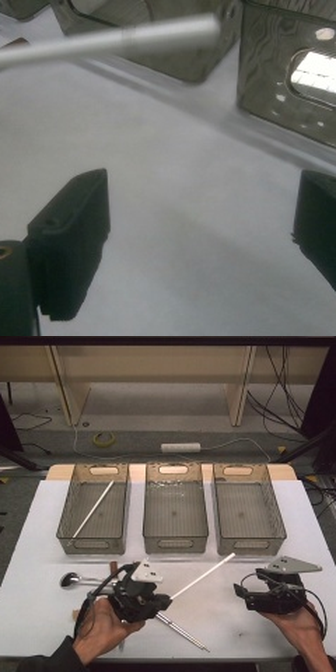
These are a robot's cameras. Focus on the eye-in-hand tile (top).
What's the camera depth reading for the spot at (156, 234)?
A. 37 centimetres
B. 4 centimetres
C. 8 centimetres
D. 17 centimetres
D. 17 centimetres
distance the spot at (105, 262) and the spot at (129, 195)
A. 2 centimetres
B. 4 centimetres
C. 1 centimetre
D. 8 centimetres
B. 4 centimetres
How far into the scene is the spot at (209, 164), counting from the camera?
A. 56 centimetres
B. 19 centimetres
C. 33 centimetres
B. 19 centimetres
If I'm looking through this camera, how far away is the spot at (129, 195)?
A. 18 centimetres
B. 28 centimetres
A. 18 centimetres
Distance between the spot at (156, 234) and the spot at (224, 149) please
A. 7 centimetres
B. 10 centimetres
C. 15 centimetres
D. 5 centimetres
A. 7 centimetres
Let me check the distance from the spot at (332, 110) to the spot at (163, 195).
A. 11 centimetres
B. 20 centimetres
A. 11 centimetres
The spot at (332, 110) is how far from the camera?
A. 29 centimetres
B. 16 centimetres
B. 16 centimetres
